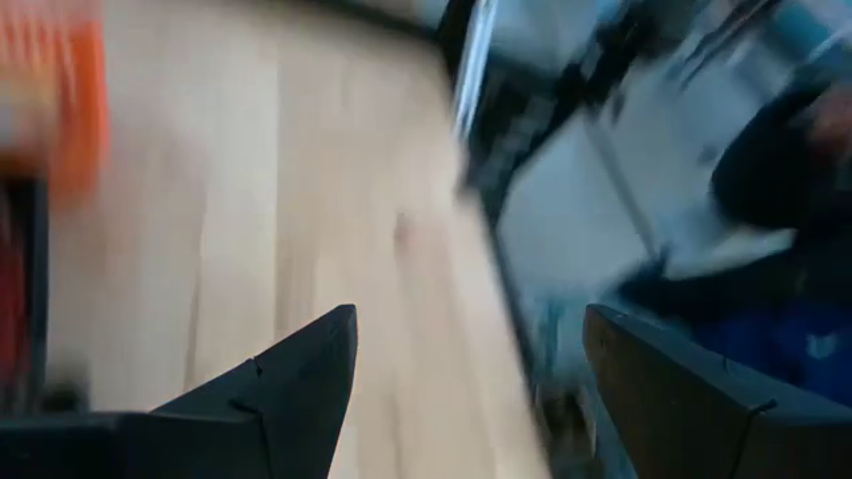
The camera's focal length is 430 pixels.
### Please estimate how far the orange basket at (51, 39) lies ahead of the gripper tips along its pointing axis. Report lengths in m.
0.196 m

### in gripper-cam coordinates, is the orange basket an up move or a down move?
up

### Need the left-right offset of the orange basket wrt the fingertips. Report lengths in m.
left 0.246 m

